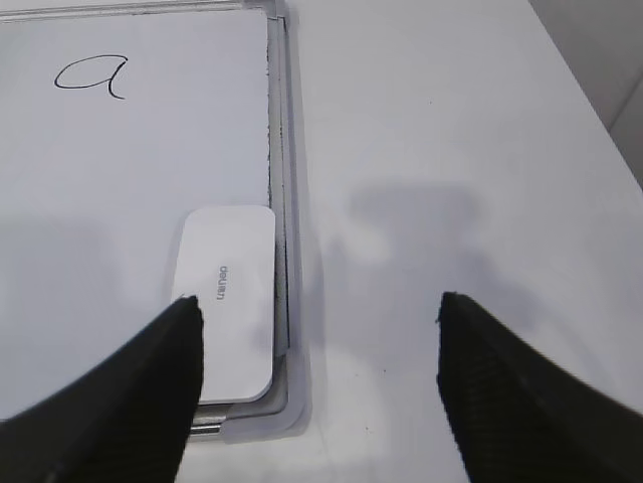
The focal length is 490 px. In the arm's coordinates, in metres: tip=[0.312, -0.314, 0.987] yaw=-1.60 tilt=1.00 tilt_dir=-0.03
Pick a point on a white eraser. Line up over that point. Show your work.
White eraser: pixel (228, 303)
Going straight down, the gripper lands at: (314, 453)
Offset right in the picture ≈ -0.050 m
Offset up in the picture ≈ 0.075 m
Picture right, in the arm's axes = (cos(yaw), sin(yaw)) = (cos(-1.60), sin(-1.60)) = (-0.029, -1.000)
Picture up, in the arm's axes = (-sin(yaw), cos(yaw)) = (1.000, -0.029)
Move = offset right × picture right + offset up × picture up = -0.050 × (-0.029, -1.000) + 0.075 × (1.000, -0.029) = (0.076, 0.048) m
Goal = tip + move = (0.312, -0.314) + (0.076, 0.048) = (0.388, -0.266) m
Length of the move = √(0.076² + 0.048²) = 0.090 m
Lined up already (within 0.02 m)? 0.090 ≥ 0.02, so no
